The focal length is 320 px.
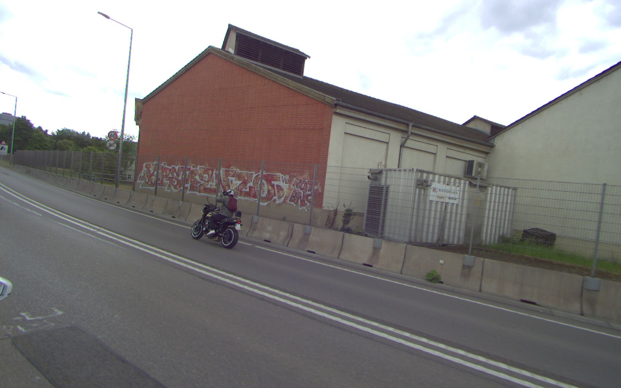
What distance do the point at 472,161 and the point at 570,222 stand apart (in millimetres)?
5011

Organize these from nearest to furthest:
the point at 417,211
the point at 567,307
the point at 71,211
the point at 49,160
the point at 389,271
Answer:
1. the point at 567,307
2. the point at 389,271
3. the point at 417,211
4. the point at 71,211
5. the point at 49,160

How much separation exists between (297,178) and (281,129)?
2421mm

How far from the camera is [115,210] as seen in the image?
15.0 m

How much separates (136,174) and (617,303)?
20.4m

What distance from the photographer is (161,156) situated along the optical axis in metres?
19.7

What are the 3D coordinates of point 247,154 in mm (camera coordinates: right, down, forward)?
(-3196, -2303, 15813)

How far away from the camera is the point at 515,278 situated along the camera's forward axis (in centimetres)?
787

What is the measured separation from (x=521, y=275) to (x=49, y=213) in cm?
1466

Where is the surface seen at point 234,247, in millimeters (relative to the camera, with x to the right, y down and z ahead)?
(-2328, 1287, 9545)

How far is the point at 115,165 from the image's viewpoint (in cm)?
1985

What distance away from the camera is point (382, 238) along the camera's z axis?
38.5ft

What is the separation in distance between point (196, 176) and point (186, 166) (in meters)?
2.65

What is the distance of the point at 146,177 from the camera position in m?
20.4

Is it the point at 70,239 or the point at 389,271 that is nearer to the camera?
the point at 70,239

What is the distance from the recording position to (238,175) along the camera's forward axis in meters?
16.1

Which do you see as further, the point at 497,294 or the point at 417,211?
the point at 417,211

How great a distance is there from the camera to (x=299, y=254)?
32.8 ft

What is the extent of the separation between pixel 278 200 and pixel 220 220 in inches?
214

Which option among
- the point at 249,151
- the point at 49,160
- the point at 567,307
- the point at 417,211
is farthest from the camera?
the point at 49,160

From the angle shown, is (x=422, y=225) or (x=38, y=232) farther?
(x=422, y=225)

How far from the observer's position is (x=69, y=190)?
23.1 metres

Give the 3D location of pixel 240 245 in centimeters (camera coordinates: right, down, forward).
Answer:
(-202, 116, 902)
